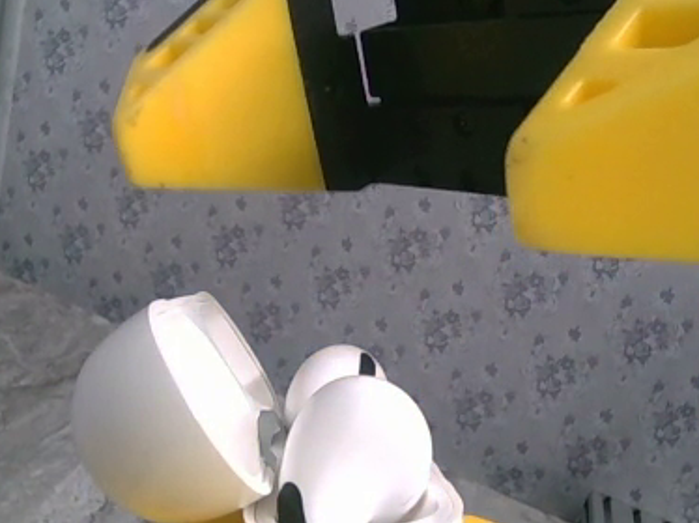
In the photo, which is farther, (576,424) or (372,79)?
(576,424)

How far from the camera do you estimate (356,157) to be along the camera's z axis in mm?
193

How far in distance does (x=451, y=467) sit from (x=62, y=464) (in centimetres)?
39.2

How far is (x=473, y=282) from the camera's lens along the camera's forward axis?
696 millimetres

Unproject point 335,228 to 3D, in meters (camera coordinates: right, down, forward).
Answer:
(-0.014, -0.032, 0.722)

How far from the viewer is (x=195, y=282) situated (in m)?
0.781

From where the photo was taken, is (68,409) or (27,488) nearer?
(27,488)

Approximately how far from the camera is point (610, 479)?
715 millimetres

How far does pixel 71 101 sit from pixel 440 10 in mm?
677

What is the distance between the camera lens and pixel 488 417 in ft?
2.390

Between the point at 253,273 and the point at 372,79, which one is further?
the point at 253,273

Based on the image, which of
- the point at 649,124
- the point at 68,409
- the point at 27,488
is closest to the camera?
the point at 649,124

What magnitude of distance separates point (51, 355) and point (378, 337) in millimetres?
310

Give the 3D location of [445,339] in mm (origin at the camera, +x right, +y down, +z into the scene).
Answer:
(94, 76, 719)

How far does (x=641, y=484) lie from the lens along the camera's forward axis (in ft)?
2.325

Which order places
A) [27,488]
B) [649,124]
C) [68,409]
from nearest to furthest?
[649,124] < [27,488] < [68,409]

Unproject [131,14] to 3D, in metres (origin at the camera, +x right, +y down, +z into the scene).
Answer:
(-0.216, -0.245, 0.726)

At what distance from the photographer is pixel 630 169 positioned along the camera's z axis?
0.285ft

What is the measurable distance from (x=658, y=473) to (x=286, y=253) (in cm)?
42.1

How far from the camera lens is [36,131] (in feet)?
2.563

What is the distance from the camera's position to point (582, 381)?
0.696 m

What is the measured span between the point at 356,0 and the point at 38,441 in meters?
0.463

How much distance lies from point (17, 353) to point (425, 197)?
1.285 feet
